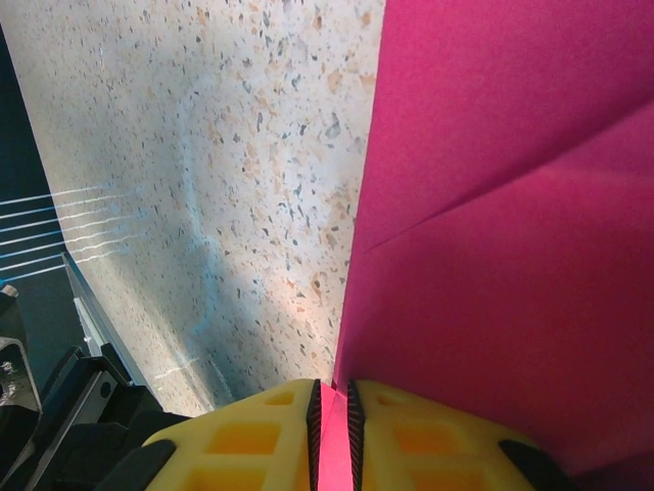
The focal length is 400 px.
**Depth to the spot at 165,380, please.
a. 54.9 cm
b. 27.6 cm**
b

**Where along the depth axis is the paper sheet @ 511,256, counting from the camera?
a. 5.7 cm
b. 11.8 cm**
a

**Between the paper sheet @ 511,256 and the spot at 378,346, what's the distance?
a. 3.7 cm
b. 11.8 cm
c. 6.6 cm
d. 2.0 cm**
a

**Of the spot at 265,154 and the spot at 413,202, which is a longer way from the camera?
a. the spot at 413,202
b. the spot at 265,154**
b

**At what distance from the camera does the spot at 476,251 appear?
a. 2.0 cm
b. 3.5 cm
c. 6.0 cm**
c

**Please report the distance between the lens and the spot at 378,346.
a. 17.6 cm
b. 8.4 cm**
b

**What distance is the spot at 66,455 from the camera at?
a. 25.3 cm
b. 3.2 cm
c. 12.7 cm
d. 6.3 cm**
c

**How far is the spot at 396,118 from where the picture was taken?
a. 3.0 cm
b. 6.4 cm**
b

